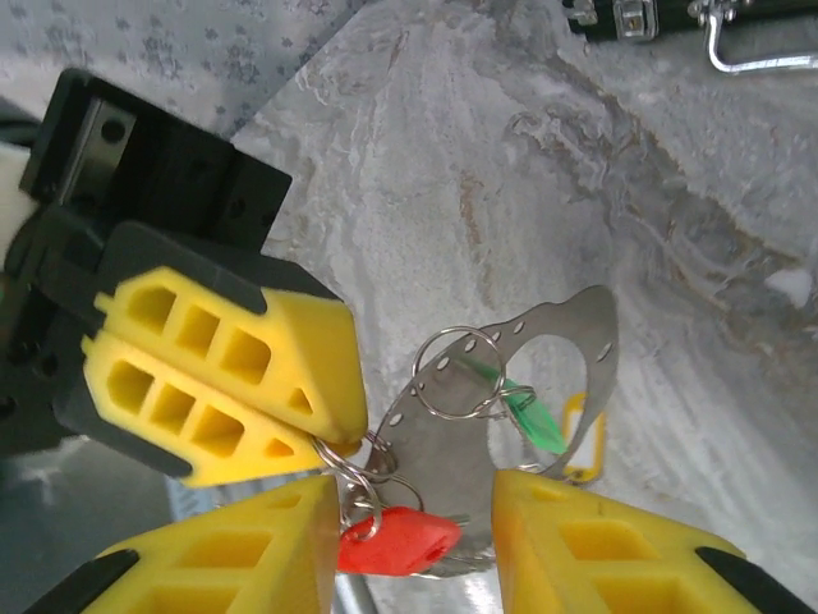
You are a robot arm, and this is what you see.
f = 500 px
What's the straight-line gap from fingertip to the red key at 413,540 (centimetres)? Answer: 3.4 centimetres.
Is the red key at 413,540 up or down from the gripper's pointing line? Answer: Down.
